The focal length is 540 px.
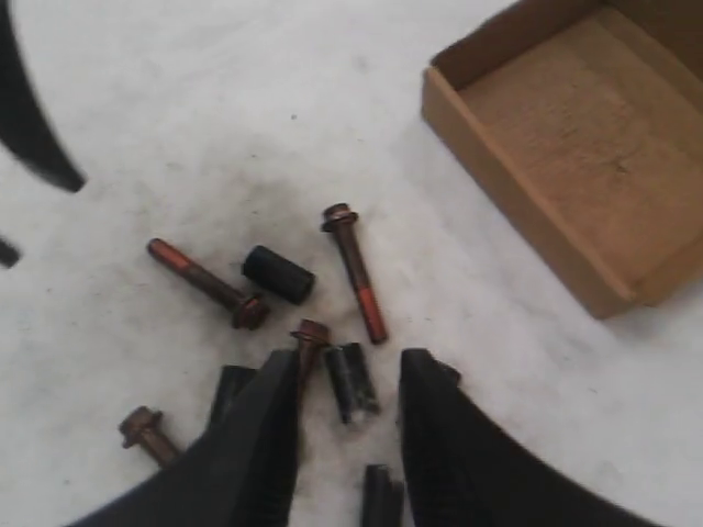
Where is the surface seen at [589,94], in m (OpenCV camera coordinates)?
(0.134, -0.081, 0.306)

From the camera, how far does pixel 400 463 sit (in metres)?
0.244

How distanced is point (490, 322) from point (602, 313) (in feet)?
0.167

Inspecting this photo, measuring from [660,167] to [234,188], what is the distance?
23.0 centimetres

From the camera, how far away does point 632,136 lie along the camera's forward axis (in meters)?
0.296

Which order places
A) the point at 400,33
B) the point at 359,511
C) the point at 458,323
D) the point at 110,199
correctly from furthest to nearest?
the point at 400,33
the point at 110,199
the point at 458,323
the point at 359,511

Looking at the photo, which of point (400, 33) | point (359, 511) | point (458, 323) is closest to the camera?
point (359, 511)

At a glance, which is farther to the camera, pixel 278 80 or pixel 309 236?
pixel 278 80

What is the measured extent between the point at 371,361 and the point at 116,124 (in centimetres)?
20.0

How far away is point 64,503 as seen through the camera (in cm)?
24.3

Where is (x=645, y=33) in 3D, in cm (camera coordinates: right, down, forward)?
(17.3, -12.1, 32.0)

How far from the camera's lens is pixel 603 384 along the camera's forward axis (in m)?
0.253

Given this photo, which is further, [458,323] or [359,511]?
[458,323]

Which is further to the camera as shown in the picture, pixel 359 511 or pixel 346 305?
pixel 346 305

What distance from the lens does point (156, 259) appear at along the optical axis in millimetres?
276

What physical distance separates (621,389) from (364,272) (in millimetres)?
131

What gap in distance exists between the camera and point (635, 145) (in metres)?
0.294

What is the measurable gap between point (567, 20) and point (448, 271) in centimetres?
15.4

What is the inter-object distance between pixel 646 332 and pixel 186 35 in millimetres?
308

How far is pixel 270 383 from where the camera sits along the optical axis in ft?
0.318

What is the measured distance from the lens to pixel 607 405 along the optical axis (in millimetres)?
250

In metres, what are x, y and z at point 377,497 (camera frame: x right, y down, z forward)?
(0.010, 0.106, 0.222)

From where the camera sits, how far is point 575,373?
0.837 feet
